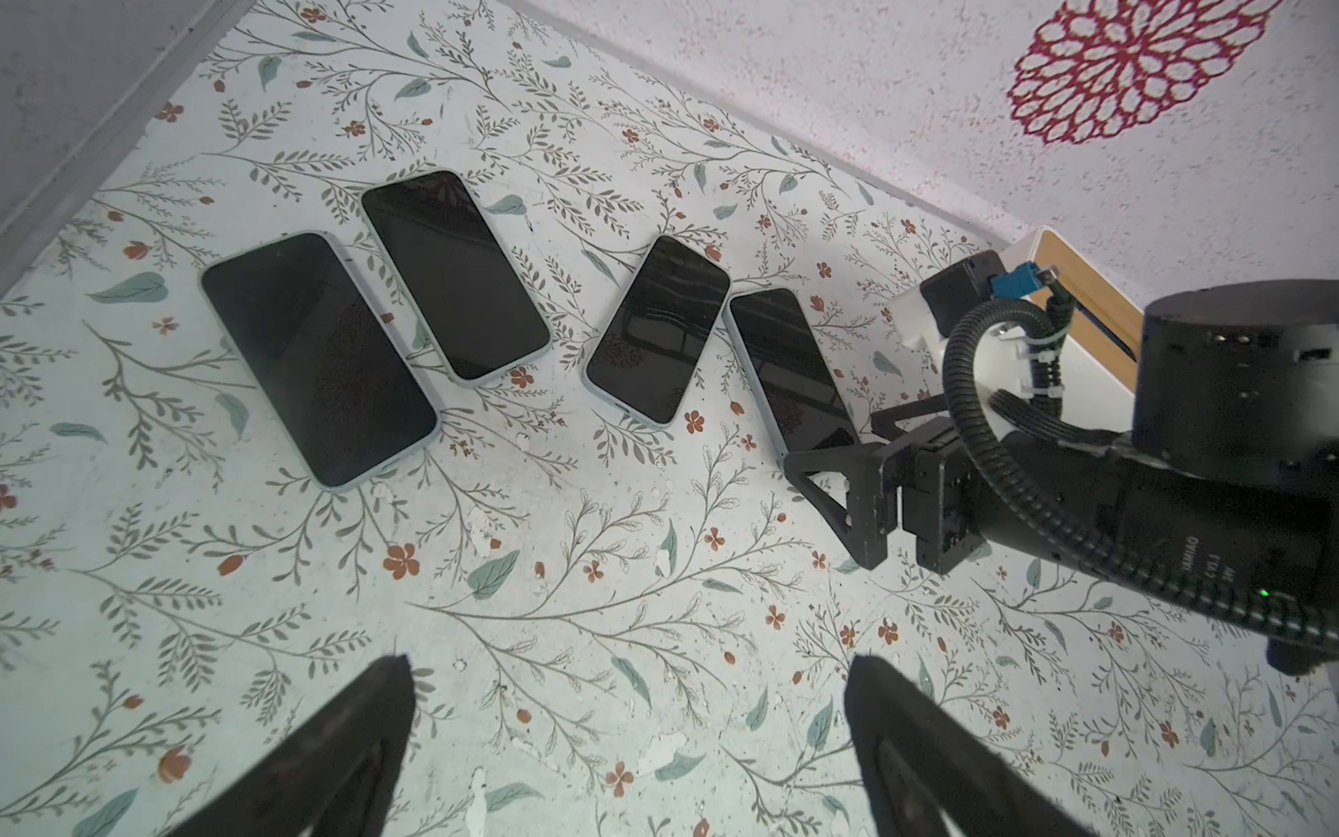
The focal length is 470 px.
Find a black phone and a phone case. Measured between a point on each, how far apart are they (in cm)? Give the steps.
Black phone: pixel (644, 358), depth ≈ 34.1 cm
Phone case: pixel (346, 259), depth ≈ 30.9 cm
Gap across the image ≈ 20.3 cm
Depth gap = 34.1 - 30.9 = 3.2 cm
Straight-line distance = √(gap across the image² + depth gap²) = √(20.3² + 3.2²) = 20.6 cm
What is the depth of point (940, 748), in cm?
7.4
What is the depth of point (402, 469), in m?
0.278
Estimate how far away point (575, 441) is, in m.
0.316
